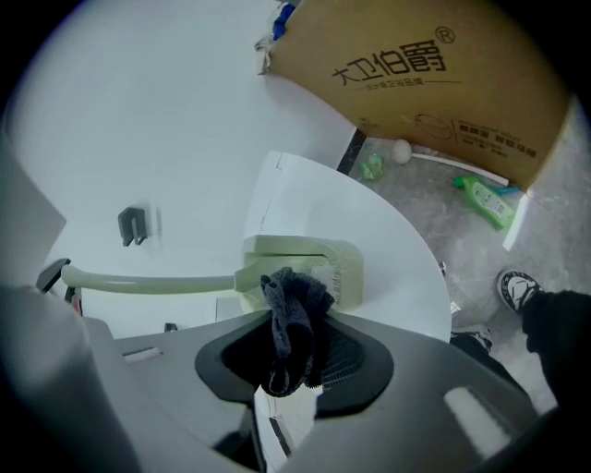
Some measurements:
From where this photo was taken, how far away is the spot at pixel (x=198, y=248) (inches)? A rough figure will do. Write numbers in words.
twenty-eight inches

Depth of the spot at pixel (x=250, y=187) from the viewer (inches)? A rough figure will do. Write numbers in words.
twenty-five inches

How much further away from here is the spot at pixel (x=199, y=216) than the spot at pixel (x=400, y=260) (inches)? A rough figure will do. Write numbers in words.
nineteen inches

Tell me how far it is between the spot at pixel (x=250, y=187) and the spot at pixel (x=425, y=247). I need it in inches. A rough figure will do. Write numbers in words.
twenty-seven inches

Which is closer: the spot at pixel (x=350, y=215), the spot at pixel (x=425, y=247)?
the spot at pixel (x=425, y=247)

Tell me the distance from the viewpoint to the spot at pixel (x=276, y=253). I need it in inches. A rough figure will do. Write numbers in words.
six inches

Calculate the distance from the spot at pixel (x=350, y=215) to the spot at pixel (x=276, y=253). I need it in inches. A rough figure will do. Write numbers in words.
four inches

